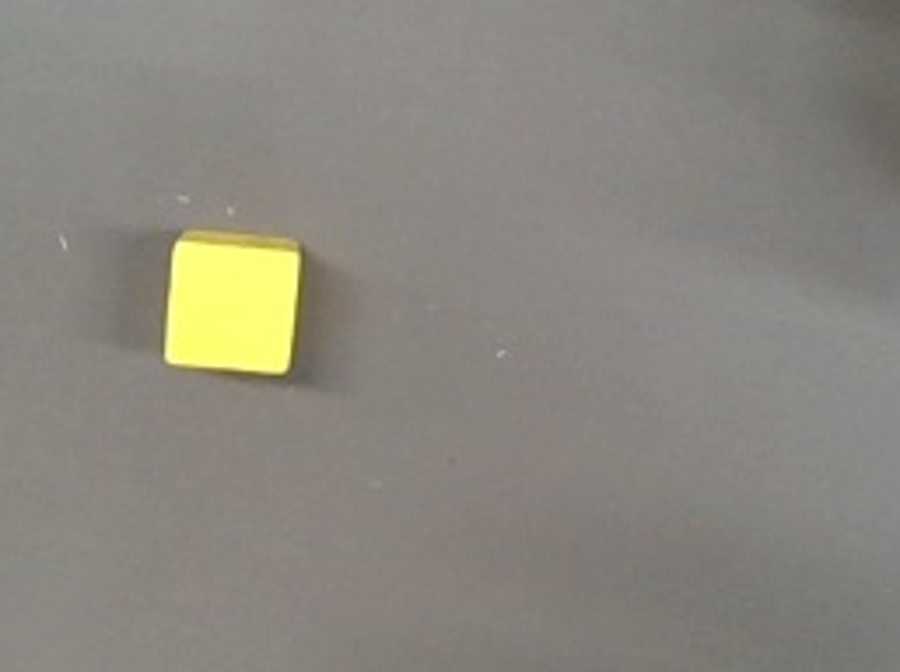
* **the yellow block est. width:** 51 millimeters.
